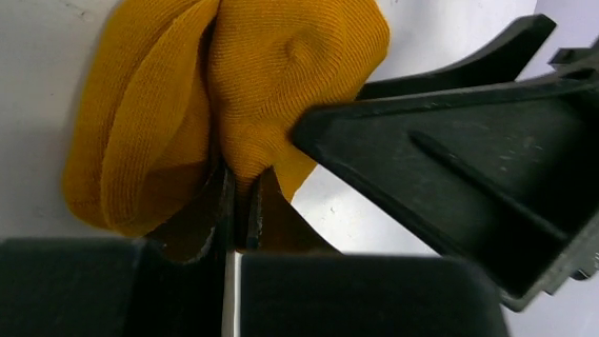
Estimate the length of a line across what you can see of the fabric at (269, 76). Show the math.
Real span ≈ 9.1 cm
Endpoints: (77, 122), (387, 48)
Span in the image = √((387 − 77)² + (122 − 48)²) = 319 px
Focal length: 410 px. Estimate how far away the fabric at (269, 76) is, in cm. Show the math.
Distance from the camera = focal length × real span ÷ span in the image = 410 × 9.1 ÷ 319 = 11.7 cm
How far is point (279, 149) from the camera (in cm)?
13.0
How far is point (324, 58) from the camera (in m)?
0.117
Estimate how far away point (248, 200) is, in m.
0.102
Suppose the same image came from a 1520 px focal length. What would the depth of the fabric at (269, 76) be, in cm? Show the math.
Distance from the camera = focal length × real span ÷ span in the image = 1520 × 9.1 ÷ 319 = 43.4 cm
